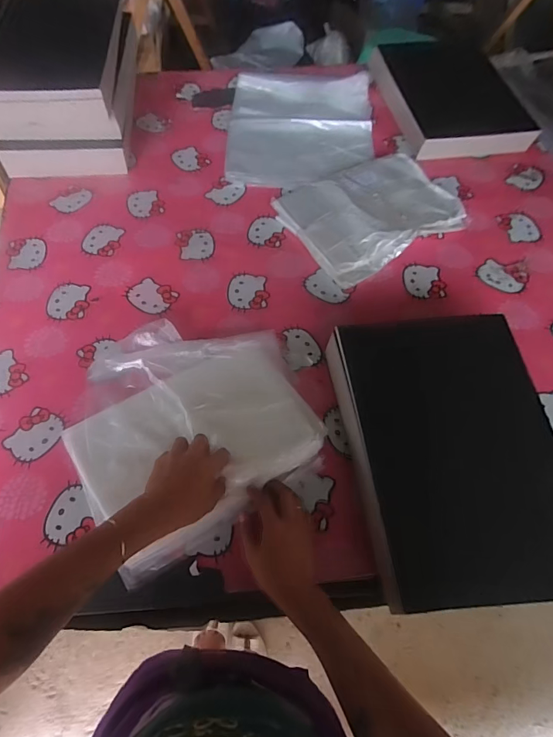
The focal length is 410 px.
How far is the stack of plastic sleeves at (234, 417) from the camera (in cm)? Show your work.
Edges: (82, 489), (289, 377)
Actual span ≈ 35.4 cm
Span in the image = √((289 − 82)² + (489 − 377)²) = 235 px
Depth = focal length × actual span / span in the image = 410 × 35.4 / 235 = 61.8 cm
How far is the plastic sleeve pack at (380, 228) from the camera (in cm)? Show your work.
Edges: (320, 266), (456, 194)
Actual span ≈ 30.1 cm
Span in the image = √((456 − 320)² + (266 − 194)²) = 154 px
Depth = focal length × actual span / span in the image = 410 × 30.1 / 154 = 80.1 cm
